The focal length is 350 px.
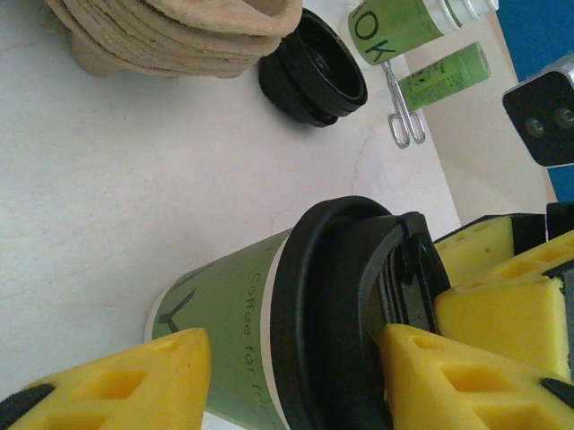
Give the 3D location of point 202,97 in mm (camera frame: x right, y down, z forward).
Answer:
(-55, -76, 227)

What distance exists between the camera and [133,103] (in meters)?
0.19

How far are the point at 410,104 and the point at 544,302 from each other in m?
0.45

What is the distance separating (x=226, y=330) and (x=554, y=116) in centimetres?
16.0

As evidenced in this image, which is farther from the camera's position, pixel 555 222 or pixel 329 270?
pixel 555 222

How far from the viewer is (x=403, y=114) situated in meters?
0.48

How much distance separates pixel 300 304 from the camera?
8.9cm

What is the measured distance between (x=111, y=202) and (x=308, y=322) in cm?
12.4

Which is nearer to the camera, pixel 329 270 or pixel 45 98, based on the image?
pixel 329 270

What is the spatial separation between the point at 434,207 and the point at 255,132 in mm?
331

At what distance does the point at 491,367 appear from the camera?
6.9 cm

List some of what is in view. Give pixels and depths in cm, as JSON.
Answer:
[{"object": "black lid", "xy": [332, 313], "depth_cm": 8.8}]

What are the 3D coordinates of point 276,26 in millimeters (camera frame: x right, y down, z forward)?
(-5, -84, 156)

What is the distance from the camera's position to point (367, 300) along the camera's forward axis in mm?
88

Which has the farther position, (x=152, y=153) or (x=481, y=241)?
(x=152, y=153)

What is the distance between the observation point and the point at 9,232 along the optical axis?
0.14m

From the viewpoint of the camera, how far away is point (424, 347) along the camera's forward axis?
8.0 cm

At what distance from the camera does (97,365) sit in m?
0.07
